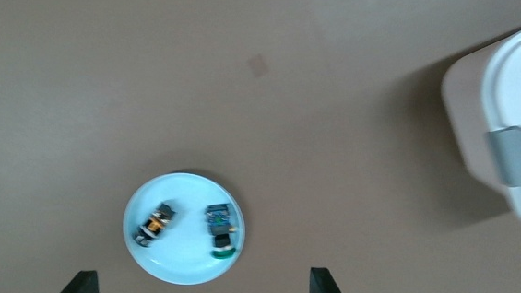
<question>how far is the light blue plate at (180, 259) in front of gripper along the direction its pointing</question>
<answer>The approach depth from the fingertips to the light blue plate at (180, 259) is about 0.399 m.</answer>
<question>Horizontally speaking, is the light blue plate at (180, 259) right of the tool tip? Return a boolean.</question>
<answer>False</answer>
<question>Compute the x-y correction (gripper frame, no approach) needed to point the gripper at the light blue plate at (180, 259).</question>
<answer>Aligning the claw with the light blue plate at (180, 259) in the gripper frame takes 0.069 m left and 0.164 m down.</answer>
